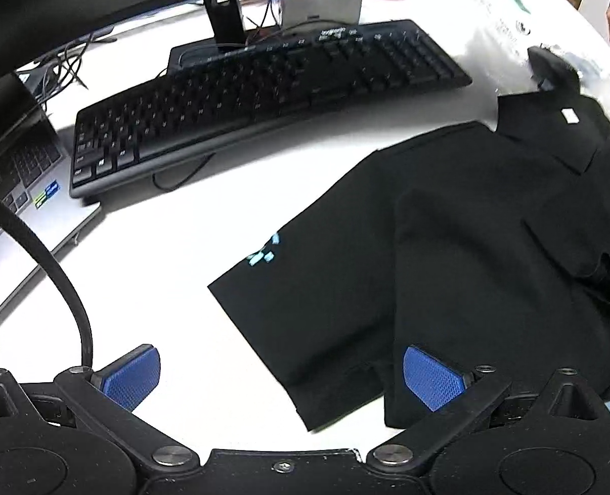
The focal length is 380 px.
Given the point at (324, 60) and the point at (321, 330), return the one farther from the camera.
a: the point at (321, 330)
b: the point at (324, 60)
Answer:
b: the point at (324, 60)
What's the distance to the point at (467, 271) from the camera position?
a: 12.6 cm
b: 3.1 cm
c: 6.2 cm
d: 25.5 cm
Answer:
d: 25.5 cm
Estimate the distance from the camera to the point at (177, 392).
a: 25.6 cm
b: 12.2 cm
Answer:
a: 25.6 cm
